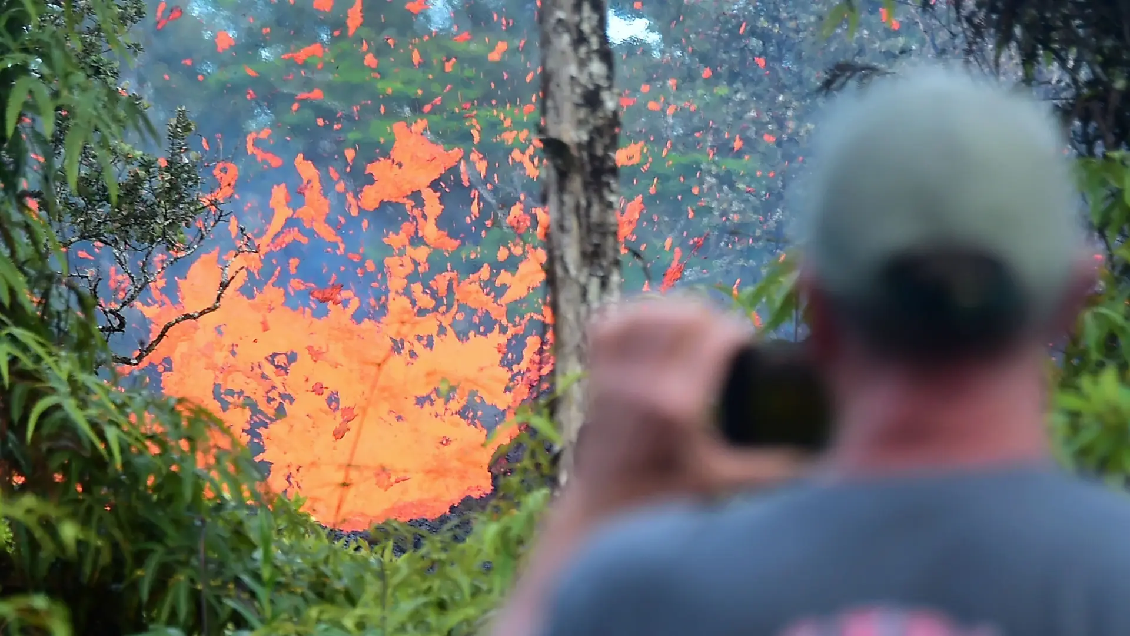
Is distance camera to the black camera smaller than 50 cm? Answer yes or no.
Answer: no
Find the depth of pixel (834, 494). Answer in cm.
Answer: 102.1 cm
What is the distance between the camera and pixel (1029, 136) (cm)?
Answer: 101.6 cm
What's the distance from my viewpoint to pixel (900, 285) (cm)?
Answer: 100.4 cm
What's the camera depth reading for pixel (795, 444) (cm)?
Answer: 109.9 cm
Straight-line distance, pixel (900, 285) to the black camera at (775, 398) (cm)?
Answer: 13.5 cm
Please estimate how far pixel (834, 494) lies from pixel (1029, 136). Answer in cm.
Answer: 26.6 cm
